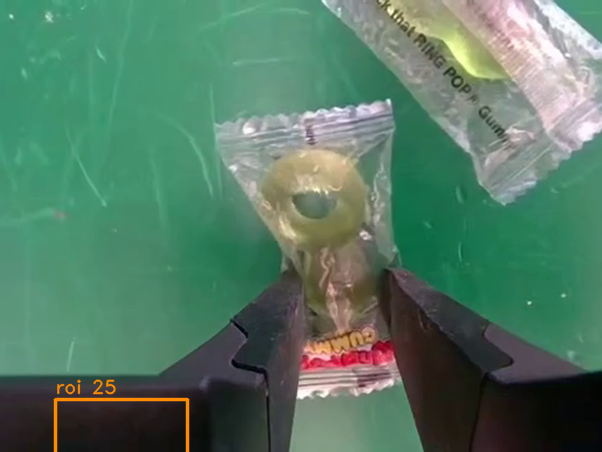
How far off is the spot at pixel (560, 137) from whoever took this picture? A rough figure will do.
94 mm, roughly.
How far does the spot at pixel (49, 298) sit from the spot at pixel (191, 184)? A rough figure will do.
Straight line: 53 mm.
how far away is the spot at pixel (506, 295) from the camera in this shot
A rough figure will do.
Around 102 mm.
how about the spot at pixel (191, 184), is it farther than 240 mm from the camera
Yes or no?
No
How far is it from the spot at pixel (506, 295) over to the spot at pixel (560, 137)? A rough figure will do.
About 41 mm.
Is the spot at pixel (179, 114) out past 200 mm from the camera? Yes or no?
No
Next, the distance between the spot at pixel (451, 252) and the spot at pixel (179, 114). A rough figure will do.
Looks like 77 mm.
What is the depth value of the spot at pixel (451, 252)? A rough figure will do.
Close to 102 mm.
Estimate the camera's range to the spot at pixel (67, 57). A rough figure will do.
107 mm from the camera.
